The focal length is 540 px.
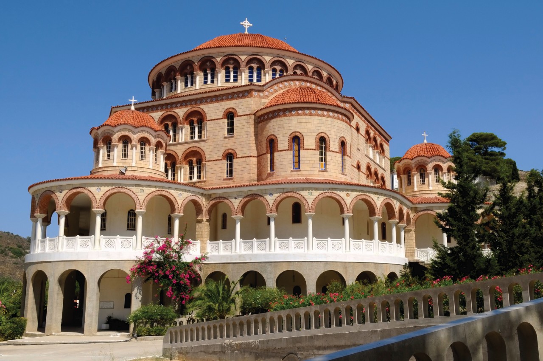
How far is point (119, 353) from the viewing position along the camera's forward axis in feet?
69.4

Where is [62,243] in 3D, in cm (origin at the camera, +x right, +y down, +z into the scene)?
(-1064, 319, 2777)

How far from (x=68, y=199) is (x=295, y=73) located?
17416mm

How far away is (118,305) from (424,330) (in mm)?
27875

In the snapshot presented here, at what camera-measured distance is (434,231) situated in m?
38.2

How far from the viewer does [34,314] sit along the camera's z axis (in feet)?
94.0

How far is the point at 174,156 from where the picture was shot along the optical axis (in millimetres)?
35938

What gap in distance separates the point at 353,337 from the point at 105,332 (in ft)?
56.4

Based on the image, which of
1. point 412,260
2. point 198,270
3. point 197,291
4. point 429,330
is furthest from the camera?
point 412,260

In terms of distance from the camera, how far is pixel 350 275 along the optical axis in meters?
28.0

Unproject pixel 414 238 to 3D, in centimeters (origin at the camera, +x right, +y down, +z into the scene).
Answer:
(957, 388, 3647)

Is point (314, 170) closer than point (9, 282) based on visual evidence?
Yes

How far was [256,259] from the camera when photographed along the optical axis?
28562 mm

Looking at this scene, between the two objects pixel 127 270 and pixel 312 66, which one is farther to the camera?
pixel 312 66

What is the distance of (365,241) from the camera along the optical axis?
29.3 metres

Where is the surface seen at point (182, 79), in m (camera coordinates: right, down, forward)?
(-6.35, -7.20, 38.72)

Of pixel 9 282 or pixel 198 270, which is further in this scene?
pixel 9 282

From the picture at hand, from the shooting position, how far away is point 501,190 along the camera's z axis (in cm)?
2552

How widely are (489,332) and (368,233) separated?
29.0 metres

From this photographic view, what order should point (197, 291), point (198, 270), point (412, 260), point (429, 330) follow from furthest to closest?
point (412, 260)
point (198, 270)
point (197, 291)
point (429, 330)

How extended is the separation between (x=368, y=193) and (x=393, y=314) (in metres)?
16.7

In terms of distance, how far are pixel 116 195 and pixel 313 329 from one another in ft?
59.3

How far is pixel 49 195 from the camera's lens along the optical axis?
29.3m
